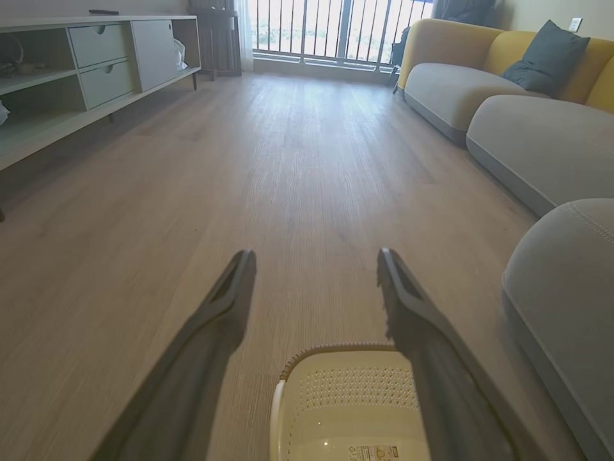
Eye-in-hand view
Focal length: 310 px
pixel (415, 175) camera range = 1.4 m
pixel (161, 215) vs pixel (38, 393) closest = Pixel (38, 393)
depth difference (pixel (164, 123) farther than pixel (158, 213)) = 0.7 m
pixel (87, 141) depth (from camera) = 1.5 m
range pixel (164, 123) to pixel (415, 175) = 1.4 m
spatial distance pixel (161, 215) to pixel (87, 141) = 0.8 m
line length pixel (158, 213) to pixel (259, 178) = 0.4 m
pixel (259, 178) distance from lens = 1.3 m
